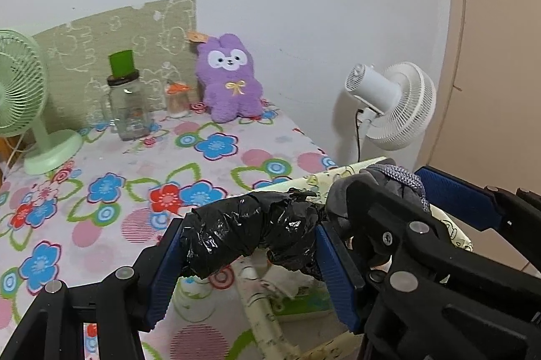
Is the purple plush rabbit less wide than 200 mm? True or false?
True
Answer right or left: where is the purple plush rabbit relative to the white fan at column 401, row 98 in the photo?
Left
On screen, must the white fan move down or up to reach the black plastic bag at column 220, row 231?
Down
